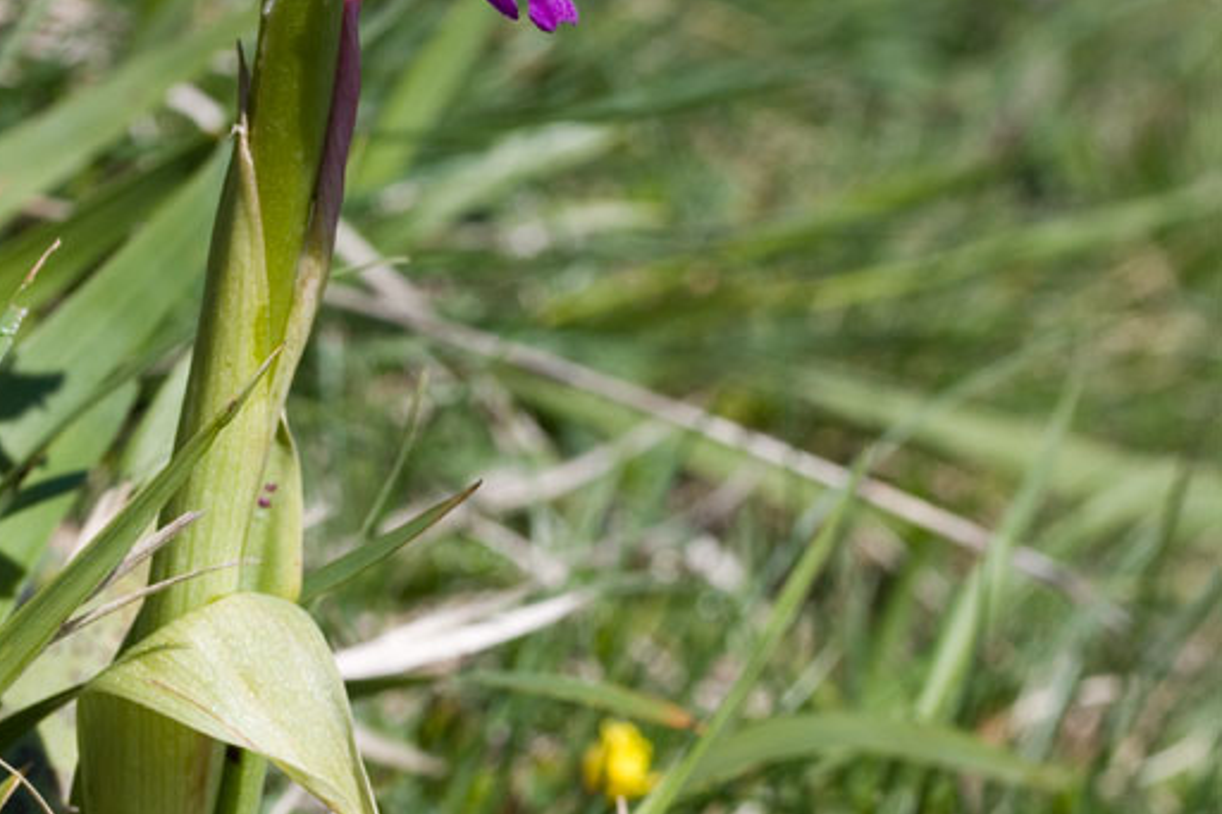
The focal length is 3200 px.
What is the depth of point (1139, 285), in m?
0.67
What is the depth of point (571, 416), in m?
0.54
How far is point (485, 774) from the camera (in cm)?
42.2
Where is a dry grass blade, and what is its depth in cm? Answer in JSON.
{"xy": [731, 435], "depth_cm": 47.9}
